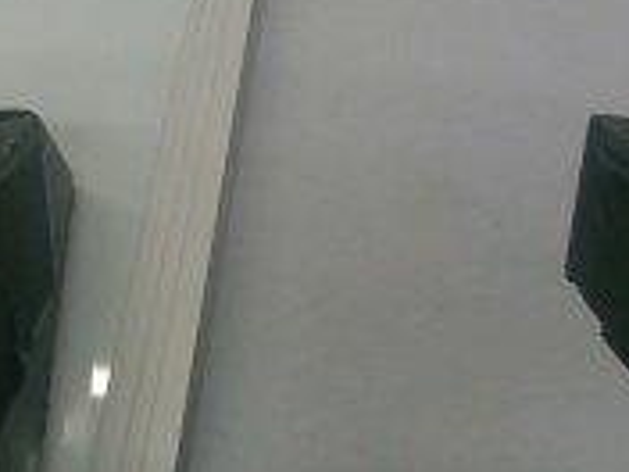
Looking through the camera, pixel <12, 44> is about 8 inches away.
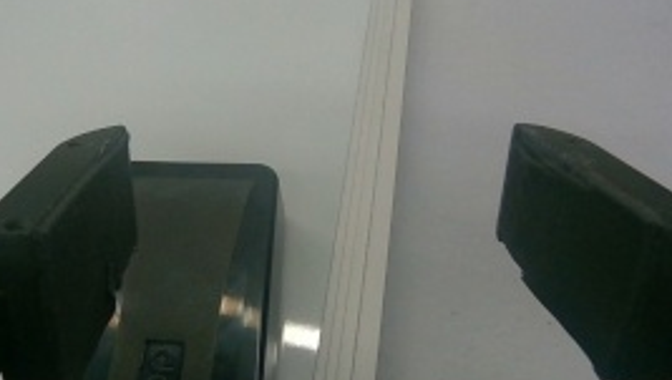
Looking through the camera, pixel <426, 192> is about 8 inches away.
